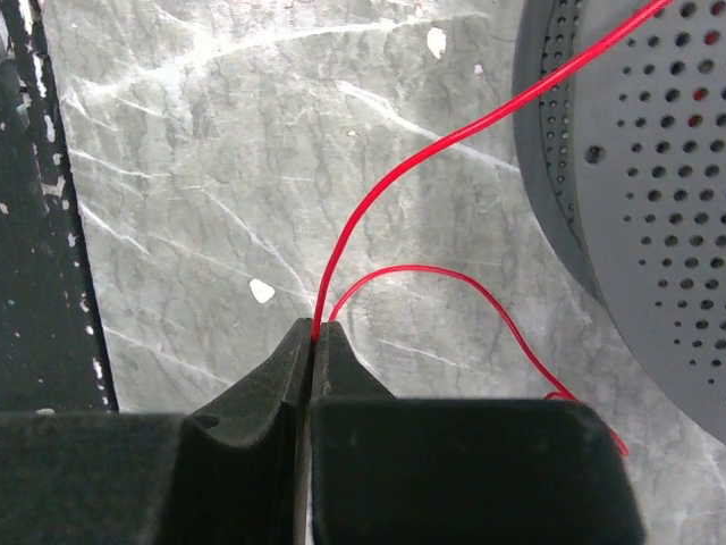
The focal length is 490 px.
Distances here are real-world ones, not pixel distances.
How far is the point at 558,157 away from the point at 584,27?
0.07m

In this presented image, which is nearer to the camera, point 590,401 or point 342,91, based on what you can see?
point 342,91

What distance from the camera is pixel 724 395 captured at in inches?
4.37

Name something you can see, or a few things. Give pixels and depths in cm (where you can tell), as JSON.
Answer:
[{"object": "perforated spool", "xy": [687, 227], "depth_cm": 9.9}, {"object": "thin red cable", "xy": [359, 210]}]

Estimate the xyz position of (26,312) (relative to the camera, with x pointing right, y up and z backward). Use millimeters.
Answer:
(-147, -18, -205)

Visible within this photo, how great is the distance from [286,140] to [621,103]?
0.351ft

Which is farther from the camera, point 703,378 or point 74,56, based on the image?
point 74,56

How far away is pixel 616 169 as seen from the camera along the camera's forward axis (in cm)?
9.7

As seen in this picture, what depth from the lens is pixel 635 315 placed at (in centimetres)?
10.7

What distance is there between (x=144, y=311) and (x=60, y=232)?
45 mm

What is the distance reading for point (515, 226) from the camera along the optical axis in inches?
6.74

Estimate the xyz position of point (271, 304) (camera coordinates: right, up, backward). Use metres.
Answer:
(-0.036, -0.013, -0.192)

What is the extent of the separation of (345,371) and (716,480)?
0.18 metres

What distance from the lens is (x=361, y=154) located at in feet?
0.55

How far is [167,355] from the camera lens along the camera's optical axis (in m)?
0.21

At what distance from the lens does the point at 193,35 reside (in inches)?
6.26

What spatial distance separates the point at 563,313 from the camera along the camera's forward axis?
0.18 meters

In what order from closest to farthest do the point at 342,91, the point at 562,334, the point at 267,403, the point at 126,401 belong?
the point at 267,403
the point at 342,91
the point at 562,334
the point at 126,401
